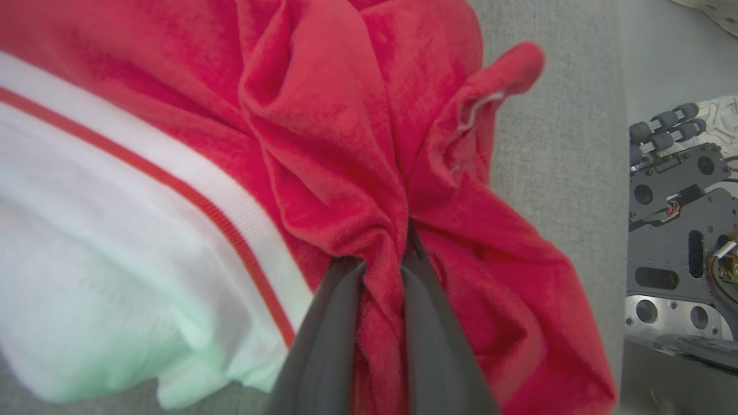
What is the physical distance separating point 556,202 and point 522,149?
1.13 inches

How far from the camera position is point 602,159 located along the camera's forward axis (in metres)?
0.14

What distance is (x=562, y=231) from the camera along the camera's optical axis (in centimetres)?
12.5

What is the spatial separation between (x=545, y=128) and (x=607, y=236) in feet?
0.19

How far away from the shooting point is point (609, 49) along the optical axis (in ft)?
0.48

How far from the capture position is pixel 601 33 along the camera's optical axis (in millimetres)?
146

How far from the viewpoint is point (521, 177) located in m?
0.13

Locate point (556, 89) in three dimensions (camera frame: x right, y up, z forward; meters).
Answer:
(0.095, 0.055, 0.138)

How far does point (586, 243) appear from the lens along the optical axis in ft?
0.41

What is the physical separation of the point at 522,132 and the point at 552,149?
17mm

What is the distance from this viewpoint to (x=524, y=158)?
0.13 meters

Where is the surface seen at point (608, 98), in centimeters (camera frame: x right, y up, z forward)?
(12.6, 5.2, 14.2)

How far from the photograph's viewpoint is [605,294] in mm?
122

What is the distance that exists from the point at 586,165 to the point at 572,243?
40 mm

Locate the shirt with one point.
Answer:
(346, 144)
